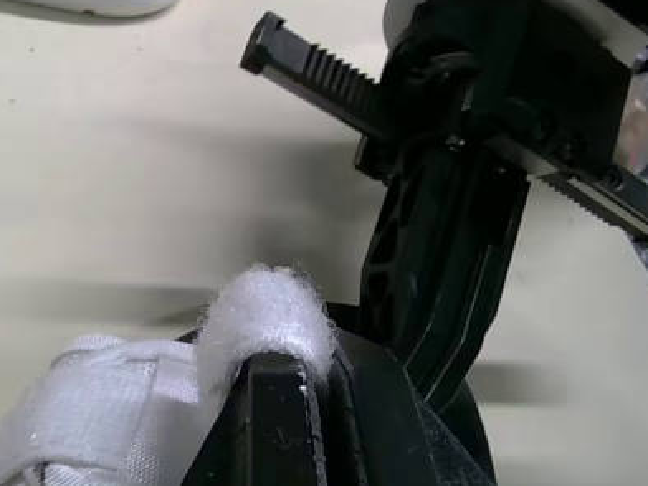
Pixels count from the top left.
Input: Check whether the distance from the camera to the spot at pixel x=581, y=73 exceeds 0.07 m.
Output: yes
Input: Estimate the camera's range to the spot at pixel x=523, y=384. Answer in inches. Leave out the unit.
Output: 8.2
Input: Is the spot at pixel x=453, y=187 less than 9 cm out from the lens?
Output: no
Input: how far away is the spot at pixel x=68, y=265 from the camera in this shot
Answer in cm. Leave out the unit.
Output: 18.5
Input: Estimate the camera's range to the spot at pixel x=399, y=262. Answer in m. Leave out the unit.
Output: 0.148
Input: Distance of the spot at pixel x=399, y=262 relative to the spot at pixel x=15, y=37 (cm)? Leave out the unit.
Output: 19.8
